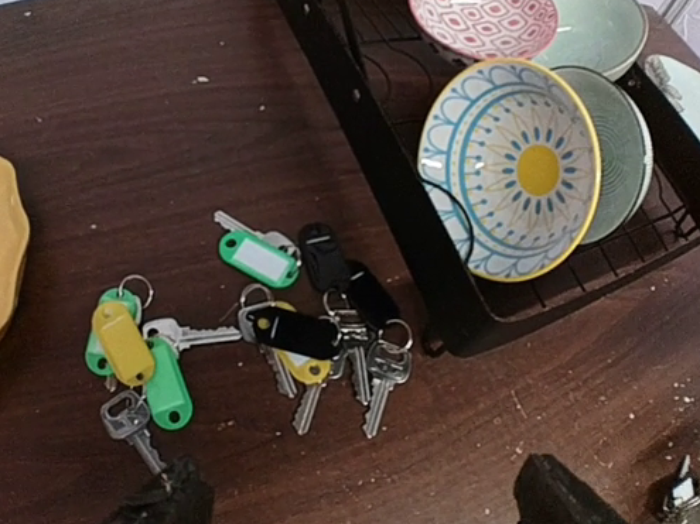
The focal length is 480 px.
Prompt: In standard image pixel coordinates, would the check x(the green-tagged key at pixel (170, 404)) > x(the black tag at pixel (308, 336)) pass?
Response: No

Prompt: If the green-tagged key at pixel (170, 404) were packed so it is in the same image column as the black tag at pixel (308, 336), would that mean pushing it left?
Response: No

